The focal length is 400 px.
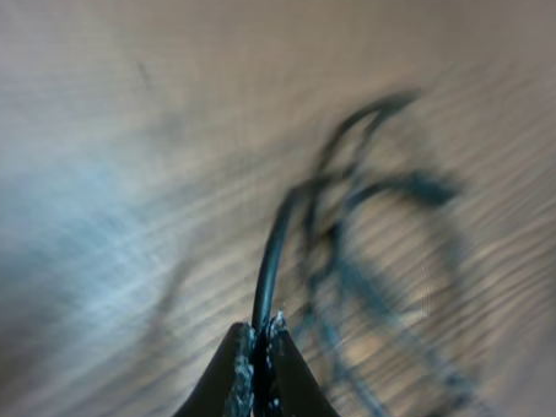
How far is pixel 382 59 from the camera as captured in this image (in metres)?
0.25

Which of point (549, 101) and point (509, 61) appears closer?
point (509, 61)

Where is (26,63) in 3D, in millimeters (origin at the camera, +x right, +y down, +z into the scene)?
(-92, -53, 140)

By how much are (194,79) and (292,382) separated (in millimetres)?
146

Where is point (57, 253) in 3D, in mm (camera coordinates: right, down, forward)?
(-74, 15, 131)

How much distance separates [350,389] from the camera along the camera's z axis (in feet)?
0.59

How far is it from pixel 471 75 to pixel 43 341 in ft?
1.07

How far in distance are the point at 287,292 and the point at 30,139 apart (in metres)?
0.12

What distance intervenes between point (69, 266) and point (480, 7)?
381mm

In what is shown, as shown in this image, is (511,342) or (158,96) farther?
(511,342)

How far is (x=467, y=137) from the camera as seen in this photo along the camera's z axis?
0.28 m

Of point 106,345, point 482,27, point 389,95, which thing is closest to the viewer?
point 106,345

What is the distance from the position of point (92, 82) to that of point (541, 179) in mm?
338

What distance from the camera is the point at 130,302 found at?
0.459 feet

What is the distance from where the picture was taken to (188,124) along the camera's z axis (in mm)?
169

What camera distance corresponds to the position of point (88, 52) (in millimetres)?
154

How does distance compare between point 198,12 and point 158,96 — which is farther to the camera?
point 198,12

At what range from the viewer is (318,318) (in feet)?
0.59

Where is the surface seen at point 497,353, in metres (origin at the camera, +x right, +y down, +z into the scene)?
(0.132, 0.087, 0.243)

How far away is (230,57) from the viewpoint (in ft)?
0.62

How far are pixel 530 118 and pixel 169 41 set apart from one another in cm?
31.6

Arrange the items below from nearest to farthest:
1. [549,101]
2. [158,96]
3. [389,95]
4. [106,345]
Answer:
[106,345]
[158,96]
[389,95]
[549,101]

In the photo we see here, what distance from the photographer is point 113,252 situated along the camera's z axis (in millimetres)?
141
